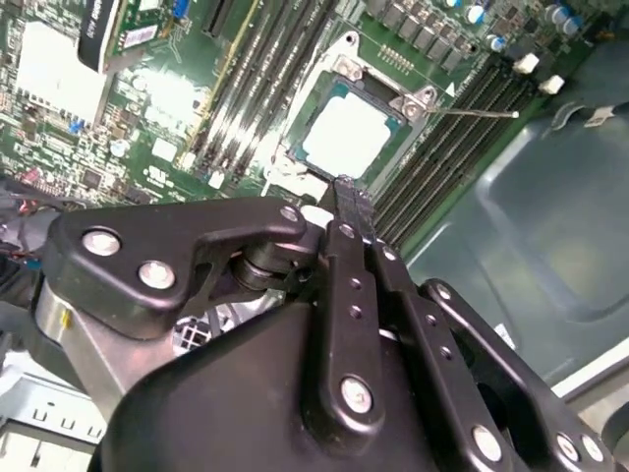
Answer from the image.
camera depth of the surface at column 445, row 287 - 122 millimetres.
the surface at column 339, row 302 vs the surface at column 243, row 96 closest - The surface at column 339, row 302.
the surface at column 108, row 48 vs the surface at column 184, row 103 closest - The surface at column 108, row 48.
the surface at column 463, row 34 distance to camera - 212 millimetres.
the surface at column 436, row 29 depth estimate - 210 millimetres.
